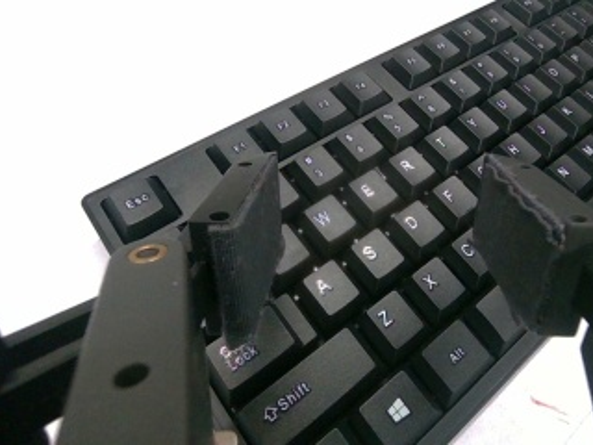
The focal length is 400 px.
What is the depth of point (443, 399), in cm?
11.5
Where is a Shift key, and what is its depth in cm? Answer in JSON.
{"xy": [295, 406], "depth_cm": 10.6}
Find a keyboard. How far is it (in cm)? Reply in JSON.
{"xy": [590, 88], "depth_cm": 18.2}
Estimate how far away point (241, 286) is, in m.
0.081
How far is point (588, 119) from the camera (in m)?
0.172
